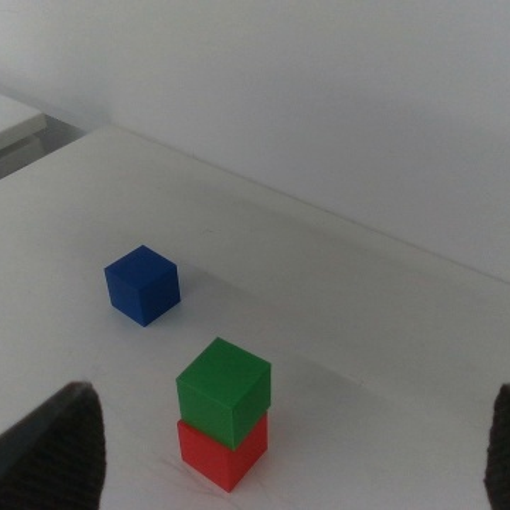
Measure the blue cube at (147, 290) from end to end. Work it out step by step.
Physical size: about 6.7 cm
Edges: (123, 256), (163, 312)
Apparent size = sqrt((163 - 123)^2 + (312 - 256)^2) = 69 px
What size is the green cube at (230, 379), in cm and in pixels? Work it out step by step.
Physical size: about 6.8 cm
Edges: (200, 429), (247, 352)
Apparent size = sqrt((247 - 200)^2 + (429 - 352)^2) = 90 px
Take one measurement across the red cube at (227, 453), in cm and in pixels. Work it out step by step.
Physical size: about 6.4 cm
Edges: (183, 457), (263, 451)
Apparent size = sqrt((263 - 183)^2 + (457 - 451)^2) = 80 px
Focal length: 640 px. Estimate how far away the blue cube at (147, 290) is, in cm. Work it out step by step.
Depth = focal length * physical size / apparent size = 640 * 6.7 / 69 = 62.1 cm
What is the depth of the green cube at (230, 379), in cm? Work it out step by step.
Depth = focal length * physical size / apparent size = 640 * 6.8 / 90 = 48.4 cm
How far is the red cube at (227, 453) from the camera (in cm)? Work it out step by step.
Depth = focal length * physical size / apparent size = 640 * 6.4 / 80 = 51.2 cm
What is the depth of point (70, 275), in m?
0.687
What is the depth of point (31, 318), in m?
0.643
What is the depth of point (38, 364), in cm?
59.9
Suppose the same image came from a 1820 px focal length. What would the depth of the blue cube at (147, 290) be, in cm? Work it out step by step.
Depth = focal length * physical size / apparent size = 1820 * 6.7 / 69 = 176.7 cm
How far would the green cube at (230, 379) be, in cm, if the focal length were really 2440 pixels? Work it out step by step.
Depth = focal length * physical size / apparent size = 2440 * 6.8 / 90 = 184.4 cm
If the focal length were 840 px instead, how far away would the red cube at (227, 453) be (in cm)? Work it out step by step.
Depth = focal length * physical size / apparent size = 840 * 6.4 / 80 = 67.2 cm
